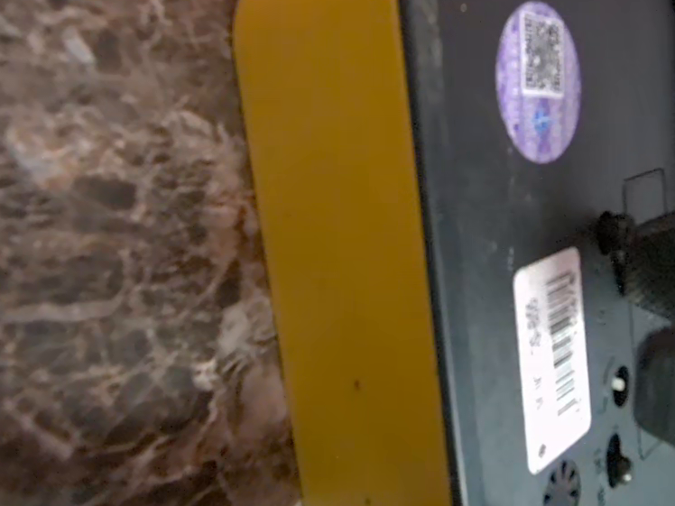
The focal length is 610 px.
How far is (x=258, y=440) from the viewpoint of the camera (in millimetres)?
106

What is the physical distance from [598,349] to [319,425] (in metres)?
0.052

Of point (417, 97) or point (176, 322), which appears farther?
point (176, 322)

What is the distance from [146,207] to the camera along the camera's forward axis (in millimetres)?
93

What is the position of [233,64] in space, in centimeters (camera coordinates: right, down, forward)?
(-1.6, -2.8, 10.0)

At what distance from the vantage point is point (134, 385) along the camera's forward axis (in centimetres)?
9.4

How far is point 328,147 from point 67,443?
2.01 inches

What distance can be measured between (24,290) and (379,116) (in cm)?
5.0

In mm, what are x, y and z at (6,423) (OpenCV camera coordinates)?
(-40, 20, 85)

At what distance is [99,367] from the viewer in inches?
3.59

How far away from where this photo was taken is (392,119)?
74 mm

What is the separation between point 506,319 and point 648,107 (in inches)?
2.29

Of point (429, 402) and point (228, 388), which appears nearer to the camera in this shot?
point (429, 402)

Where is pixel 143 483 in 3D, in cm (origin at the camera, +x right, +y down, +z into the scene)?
(-2.7, 3.1, 9.6)

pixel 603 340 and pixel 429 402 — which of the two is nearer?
pixel 429 402

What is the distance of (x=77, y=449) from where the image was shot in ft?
0.296

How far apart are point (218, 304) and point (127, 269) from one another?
15mm

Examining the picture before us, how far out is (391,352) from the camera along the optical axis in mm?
81

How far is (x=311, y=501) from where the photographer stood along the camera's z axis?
0.106 m

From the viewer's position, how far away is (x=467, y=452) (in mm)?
77

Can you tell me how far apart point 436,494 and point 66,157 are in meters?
0.064
